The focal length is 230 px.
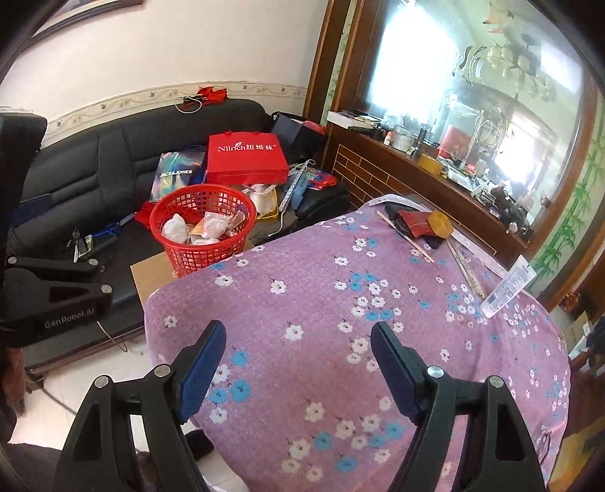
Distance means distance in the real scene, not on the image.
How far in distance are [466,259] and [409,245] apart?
207 millimetres

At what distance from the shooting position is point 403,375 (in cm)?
7.7

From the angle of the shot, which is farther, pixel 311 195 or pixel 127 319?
pixel 311 195

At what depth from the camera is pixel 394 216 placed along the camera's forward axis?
0.561m

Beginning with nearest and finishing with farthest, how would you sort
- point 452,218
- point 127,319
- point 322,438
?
1. point 322,438
2. point 127,319
3. point 452,218

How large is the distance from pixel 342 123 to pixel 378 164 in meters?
0.310

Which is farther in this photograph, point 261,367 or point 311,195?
point 311,195

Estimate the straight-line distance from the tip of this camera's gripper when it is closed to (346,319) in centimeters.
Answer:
22.8

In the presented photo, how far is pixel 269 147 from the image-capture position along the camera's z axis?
3.316 feet

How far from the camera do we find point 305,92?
4.687 ft

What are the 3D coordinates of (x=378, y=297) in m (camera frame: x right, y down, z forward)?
(0.139, 0.063, 0.384)

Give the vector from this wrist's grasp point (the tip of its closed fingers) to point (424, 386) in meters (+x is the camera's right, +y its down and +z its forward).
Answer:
(0.045, 0.010, -0.062)

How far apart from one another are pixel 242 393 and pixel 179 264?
10.73 inches

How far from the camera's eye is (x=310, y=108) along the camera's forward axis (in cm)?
130.0

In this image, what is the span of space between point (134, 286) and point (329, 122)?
4.301ft

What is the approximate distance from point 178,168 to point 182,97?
1.826 ft

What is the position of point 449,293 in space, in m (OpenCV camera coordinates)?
(0.328, 0.070, 0.426)

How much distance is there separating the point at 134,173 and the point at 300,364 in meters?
1.145

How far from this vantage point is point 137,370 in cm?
80.1

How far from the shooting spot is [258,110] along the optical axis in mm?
1154

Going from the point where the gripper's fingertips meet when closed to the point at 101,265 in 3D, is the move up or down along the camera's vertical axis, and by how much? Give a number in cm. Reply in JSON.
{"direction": "up", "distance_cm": 3.4}

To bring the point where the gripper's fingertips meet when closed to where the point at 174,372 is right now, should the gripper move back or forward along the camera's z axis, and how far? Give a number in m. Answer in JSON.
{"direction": "back", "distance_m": 0.059}

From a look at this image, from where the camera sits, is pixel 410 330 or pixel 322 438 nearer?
pixel 322 438

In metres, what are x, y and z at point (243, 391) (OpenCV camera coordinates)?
(-0.064, 0.149, 0.233)

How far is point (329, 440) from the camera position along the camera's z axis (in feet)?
0.683

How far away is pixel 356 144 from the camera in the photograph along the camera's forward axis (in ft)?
3.561

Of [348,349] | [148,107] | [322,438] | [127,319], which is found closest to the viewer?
[322,438]
